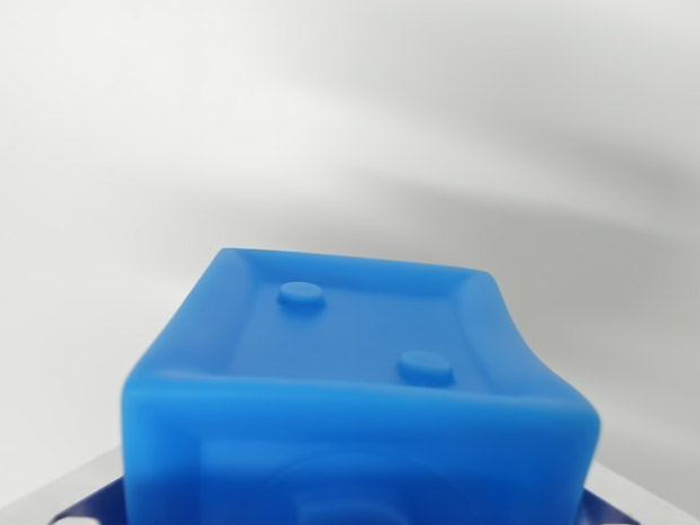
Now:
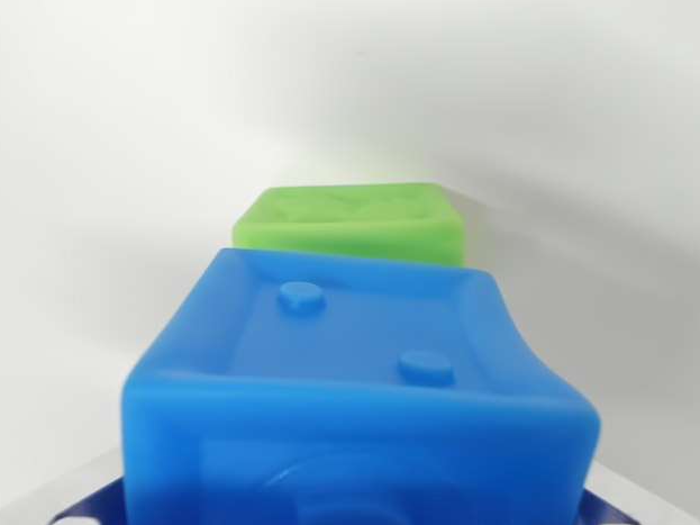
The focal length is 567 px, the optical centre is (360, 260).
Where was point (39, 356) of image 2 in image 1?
[71, 465]
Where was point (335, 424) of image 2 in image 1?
moved
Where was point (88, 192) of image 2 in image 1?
[94, 348]
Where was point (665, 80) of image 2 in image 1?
[502, 235]
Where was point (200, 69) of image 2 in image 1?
[166, 258]
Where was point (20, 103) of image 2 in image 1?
[40, 293]
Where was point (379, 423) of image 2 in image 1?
moved
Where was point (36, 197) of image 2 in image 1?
[58, 355]
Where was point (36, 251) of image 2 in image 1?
[61, 392]
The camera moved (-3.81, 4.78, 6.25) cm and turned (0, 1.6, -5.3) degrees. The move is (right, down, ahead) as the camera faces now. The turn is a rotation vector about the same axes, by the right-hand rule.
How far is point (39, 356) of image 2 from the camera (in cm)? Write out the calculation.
Same point in image 1: (71, 465)
Lens distortion: small
Corrected for the turn = (71, 465) rotated by (0, -1.6, 5.3) degrees = (33, 439)
Shift in y = 439 - 356 = 83 px
Pixels from centre = 439 - 260 = 179 px
Depth = (focal length * move down - pixels from centre * move ahead) / shift = (567 * 4.78 - 179 * 6.25) / 83 = (2710.26 - 1118.75) / 83 = 1591.51 / 83 = 19.2 cm
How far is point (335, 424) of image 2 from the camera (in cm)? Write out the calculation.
Same point in image 1: it moved, so can't triangulate
Depth by eye ~ 6.9 cm
